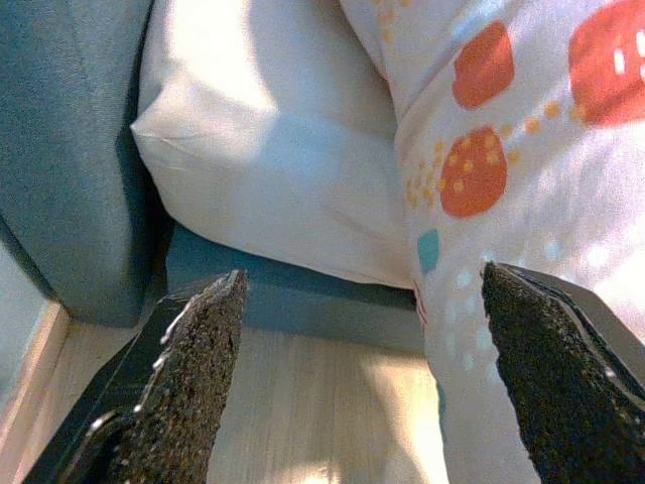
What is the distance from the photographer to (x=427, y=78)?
0.206 meters

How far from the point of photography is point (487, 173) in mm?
169

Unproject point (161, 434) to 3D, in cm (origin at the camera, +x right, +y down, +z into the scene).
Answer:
(-2.6, 3.0, 6.4)

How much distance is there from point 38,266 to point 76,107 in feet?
0.775

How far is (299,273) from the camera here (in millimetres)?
413

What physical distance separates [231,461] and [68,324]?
0.863 ft

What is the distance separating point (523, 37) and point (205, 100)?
18.6 cm

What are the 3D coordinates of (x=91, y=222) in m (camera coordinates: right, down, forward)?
(-0.179, -0.014, 0.312)

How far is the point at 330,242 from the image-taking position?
1.097 ft

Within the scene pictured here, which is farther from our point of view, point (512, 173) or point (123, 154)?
point (123, 154)

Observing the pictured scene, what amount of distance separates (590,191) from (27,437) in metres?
0.590

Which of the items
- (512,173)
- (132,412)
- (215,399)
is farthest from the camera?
(512,173)

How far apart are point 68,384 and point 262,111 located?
0.442 m

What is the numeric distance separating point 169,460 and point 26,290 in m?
0.428

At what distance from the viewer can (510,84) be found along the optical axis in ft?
0.539

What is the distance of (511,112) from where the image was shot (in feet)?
0.534

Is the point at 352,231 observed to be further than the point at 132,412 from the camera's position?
Yes

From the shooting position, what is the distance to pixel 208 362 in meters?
0.083

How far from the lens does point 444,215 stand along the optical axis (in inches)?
7.46

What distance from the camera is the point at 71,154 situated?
0.248 metres

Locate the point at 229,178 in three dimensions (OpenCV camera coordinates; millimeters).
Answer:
(-69, -44, 292)

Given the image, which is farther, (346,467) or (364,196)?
(346,467)

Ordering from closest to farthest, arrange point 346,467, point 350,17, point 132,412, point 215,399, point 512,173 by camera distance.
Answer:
point 132,412 < point 215,399 < point 512,173 < point 350,17 < point 346,467
